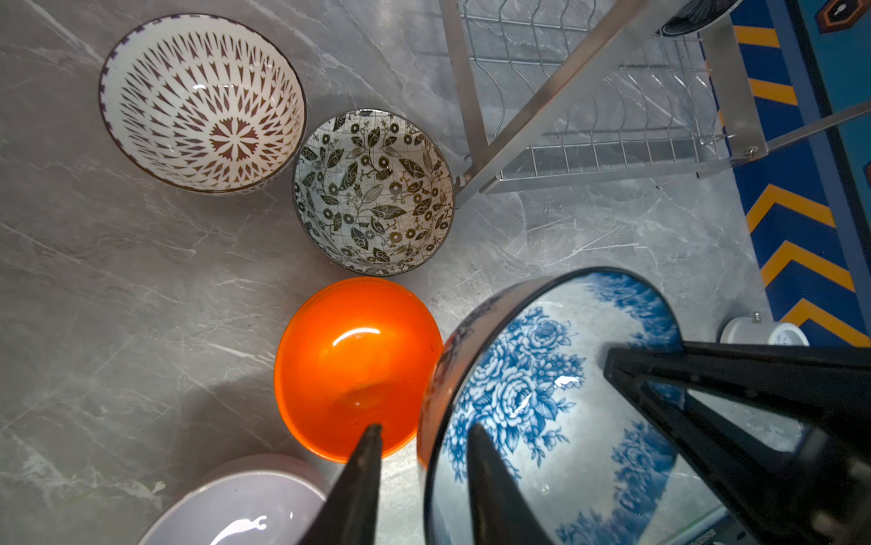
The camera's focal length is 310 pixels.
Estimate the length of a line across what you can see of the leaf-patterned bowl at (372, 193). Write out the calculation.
Actual size ≈ 11.7 cm
Opposite edges: (313, 132), (434, 253)
Size in the image = √((434 - 313)² + (253 - 132)²) = 171 px
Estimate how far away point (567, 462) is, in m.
0.145
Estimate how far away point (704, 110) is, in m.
0.437
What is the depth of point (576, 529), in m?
0.130
